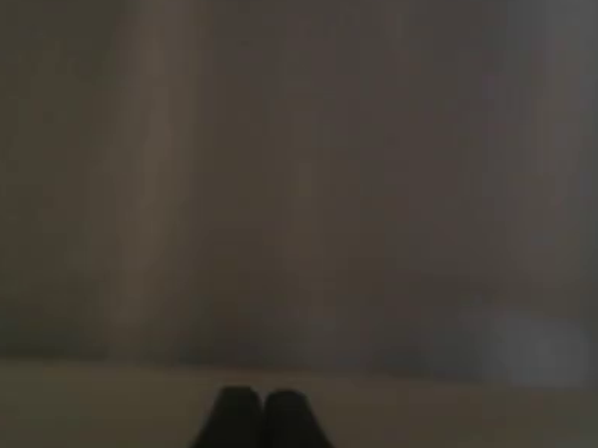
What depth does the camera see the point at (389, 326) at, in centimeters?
Roughly 76.4 cm from the viewpoint.

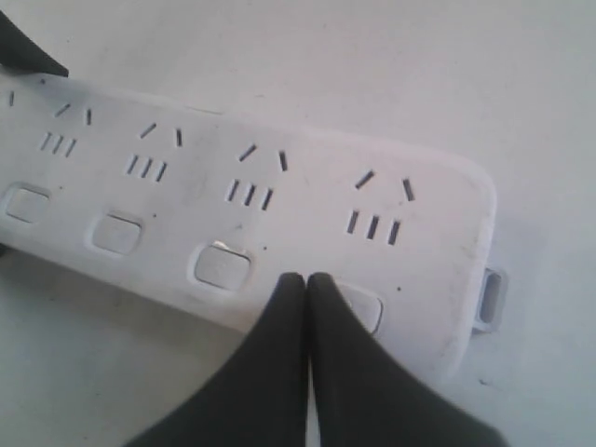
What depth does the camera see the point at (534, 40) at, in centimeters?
Roughly 18.8 cm from the viewpoint.

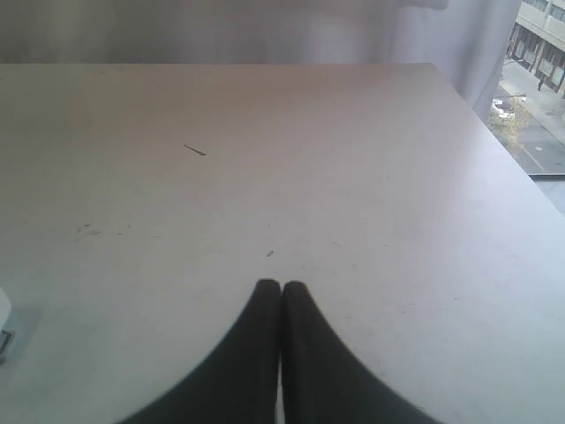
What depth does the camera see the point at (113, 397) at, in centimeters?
Roughly 24.6 cm from the viewpoint.

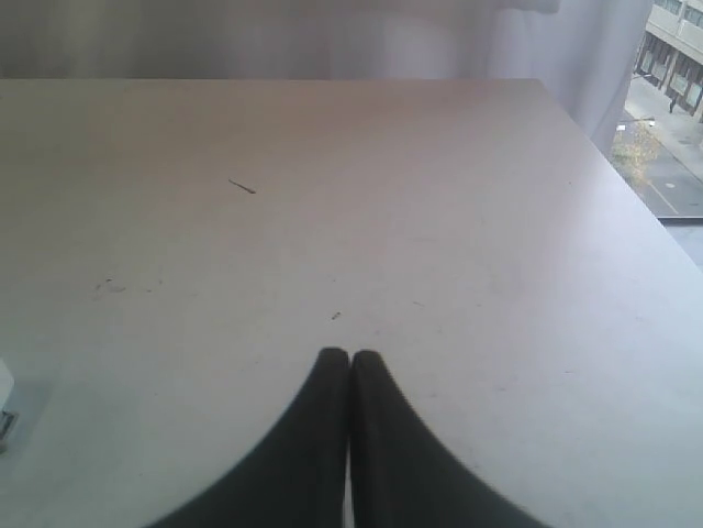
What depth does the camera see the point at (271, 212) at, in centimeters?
Roughly 41.8 cm from the viewpoint.

